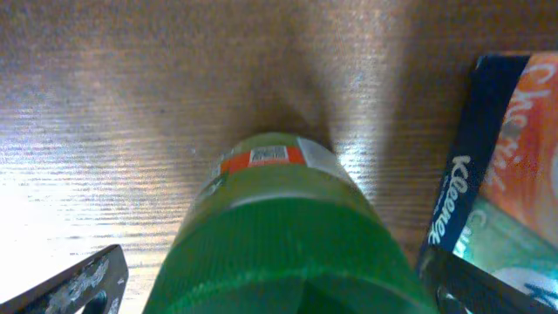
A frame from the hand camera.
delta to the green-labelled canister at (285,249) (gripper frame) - 0.1 inches right, 1.4 inches up and 1.3 inches back
